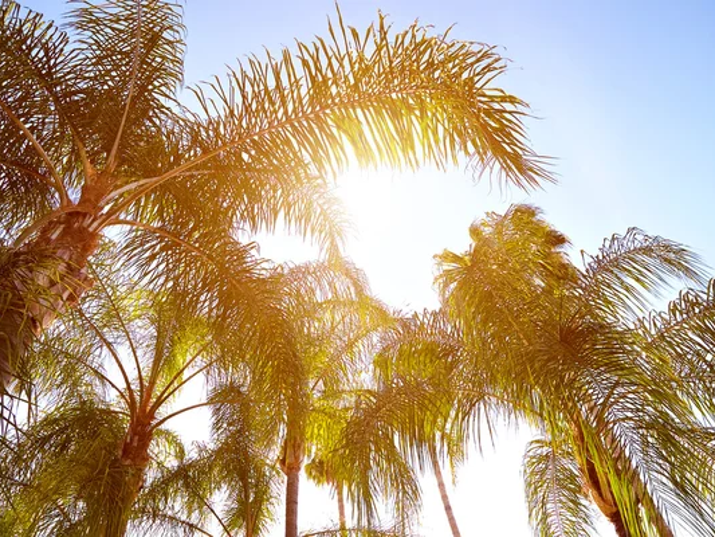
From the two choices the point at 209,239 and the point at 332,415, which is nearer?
the point at 209,239

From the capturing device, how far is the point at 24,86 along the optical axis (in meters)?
3.57

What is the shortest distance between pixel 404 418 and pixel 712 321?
10.5ft

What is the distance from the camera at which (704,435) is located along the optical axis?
166 inches

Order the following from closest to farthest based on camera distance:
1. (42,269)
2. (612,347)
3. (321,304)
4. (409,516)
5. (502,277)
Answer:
1. (42,269)
2. (612,347)
3. (502,277)
4. (409,516)
5. (321,304)

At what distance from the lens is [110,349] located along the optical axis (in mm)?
5690

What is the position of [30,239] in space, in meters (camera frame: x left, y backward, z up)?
(2.43, -3.61, 0.21)

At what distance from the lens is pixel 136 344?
8417mm

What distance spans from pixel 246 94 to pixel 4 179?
2148 mm

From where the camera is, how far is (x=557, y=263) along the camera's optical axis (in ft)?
22.2

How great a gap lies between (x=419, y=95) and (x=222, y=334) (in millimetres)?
2469

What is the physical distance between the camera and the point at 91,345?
21.9 feet

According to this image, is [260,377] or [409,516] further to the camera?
[409,516]

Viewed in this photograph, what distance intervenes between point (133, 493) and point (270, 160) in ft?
12.4

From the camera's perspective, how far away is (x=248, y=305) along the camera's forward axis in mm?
4114

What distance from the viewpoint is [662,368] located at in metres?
4.48

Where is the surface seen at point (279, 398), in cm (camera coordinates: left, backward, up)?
(68, -420, -113)

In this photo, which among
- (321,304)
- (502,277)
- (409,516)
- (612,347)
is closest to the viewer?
(612,347)

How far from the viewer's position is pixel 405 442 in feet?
17.7

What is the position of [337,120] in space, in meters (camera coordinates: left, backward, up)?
(0.14, -3.49, 1.07)

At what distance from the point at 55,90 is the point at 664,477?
509 centimetres

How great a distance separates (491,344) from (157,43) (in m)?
4.05

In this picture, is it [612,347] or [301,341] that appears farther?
[301,341]
